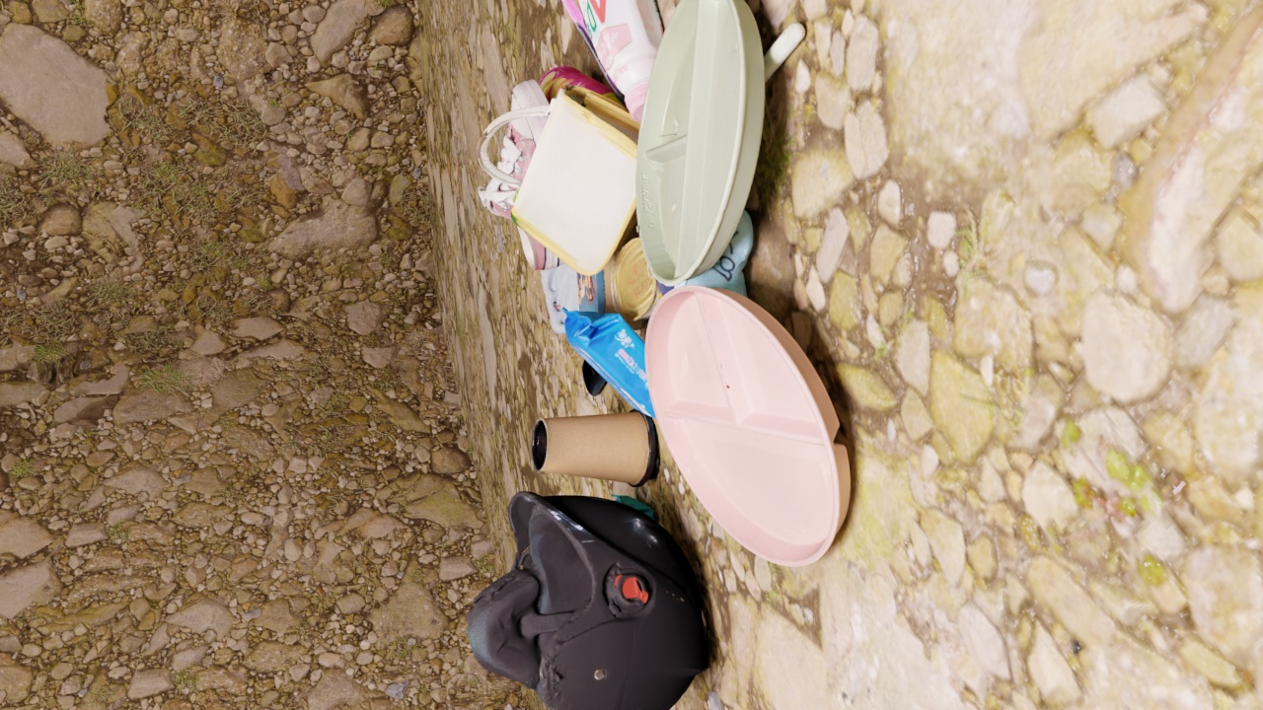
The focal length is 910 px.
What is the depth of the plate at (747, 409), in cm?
69.1
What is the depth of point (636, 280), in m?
0.867
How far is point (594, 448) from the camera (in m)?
1.002
